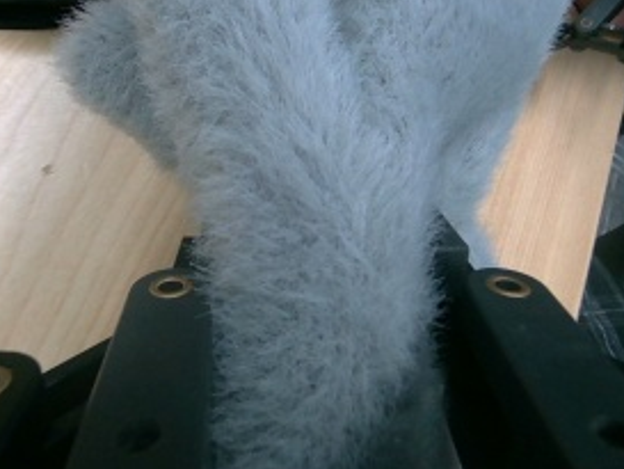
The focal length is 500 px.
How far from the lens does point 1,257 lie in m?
0.159

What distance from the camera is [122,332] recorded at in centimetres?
6.6

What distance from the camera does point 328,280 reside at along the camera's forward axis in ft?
0.246

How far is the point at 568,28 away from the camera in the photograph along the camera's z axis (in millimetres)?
250

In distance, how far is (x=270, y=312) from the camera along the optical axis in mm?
74

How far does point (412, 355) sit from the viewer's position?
0.259ft

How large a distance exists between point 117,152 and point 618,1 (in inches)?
9.30

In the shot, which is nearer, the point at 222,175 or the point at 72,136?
the point at 222,175

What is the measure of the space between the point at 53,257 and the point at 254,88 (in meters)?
0.125

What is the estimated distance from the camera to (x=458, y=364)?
8.1 centimetres

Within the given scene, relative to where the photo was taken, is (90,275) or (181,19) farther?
(90,275)

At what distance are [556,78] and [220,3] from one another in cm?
27.6

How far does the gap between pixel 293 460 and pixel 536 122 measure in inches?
10.22

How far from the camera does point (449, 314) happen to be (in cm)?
8.5

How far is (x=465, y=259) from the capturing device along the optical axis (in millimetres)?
88

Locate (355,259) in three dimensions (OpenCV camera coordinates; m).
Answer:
(0.006, 0.004, 0.076)

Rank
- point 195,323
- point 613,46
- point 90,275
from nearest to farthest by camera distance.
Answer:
point 195,323 → point 90,275 → point 613,46

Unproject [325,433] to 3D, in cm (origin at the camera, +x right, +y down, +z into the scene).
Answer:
(0.2, 2.8, 7.2)

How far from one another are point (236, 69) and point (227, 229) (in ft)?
0.081

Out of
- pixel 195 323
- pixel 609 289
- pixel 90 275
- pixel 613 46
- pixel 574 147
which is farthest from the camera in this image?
pixel 609 289

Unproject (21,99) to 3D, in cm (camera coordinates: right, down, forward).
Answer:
(-10.8, -5.0, 17.4)

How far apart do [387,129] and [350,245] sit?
0.068 feet

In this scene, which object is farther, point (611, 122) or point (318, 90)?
point (611, 122)
